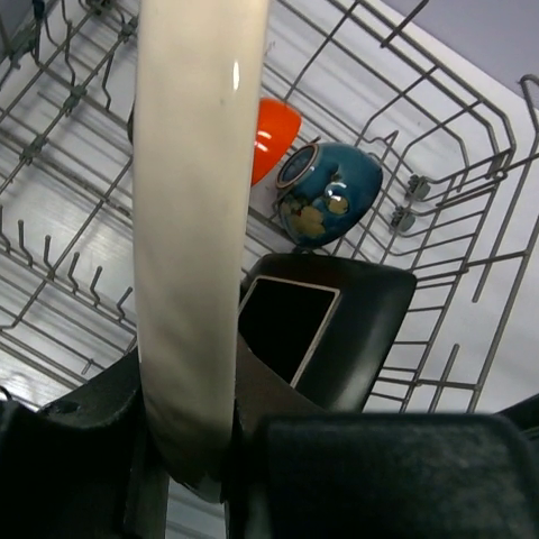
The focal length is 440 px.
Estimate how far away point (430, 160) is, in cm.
63.9
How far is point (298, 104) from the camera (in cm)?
59.4
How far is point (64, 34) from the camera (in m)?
0.527
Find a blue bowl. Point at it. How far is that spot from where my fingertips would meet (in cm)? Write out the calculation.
Where the fingertips would meet: pixel (198, 324), depth ≈ 14.9 cm
Blue bowl: pixel (328, 182), depth ≈ 44.4 cm
Ahead = object depth - fingertip depth = 44.4 - 14.9 = 29.5 cm
Right of the fingertips ≈ 11.9 cm
Down from the fingertips ≈ -10.9 cm
Distance = √(ahead² + right² + down²) = √(29.5² + 11.9² + (-10.9)²) = 33.6 cm
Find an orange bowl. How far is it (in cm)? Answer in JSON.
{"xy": [279, 120], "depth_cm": 45.6}
